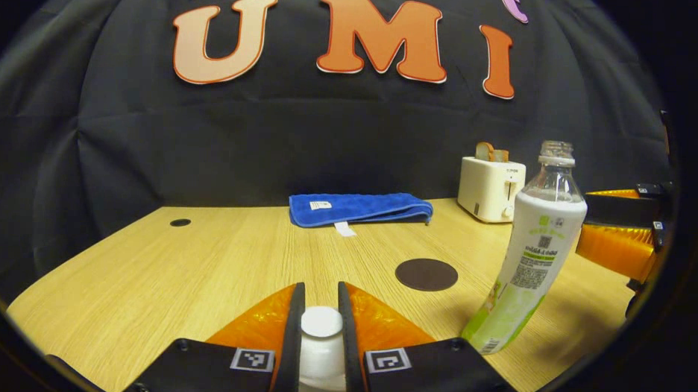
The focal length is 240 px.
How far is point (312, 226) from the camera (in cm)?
53.9
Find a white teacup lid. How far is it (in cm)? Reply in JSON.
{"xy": [320, 317], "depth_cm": 10.2}
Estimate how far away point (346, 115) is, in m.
0.59
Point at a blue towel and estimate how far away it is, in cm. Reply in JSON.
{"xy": [316, 209], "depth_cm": 59.0}
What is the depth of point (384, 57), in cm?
52.4
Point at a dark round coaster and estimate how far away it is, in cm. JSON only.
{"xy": [426, 274], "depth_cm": 31.7}
